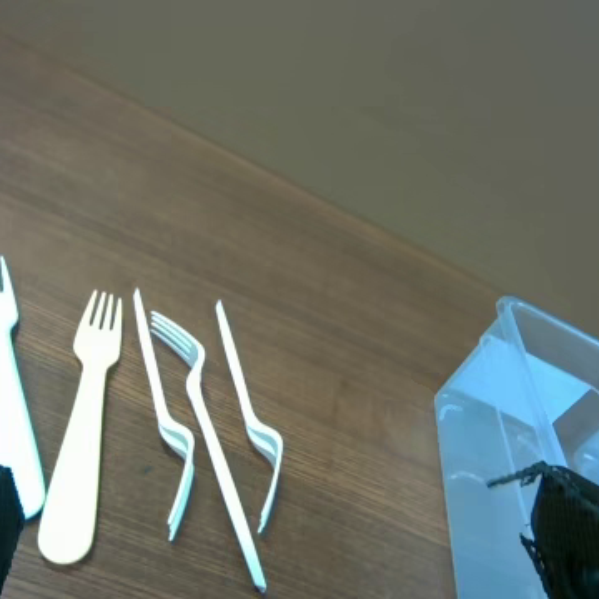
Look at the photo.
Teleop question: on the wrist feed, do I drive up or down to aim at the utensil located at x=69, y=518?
down

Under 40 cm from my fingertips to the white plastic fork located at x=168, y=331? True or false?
true

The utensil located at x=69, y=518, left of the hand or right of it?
left

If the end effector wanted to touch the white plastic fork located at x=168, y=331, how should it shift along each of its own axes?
left by 7.1 cm, down by 9.8 cm, forward by 23.1 cm

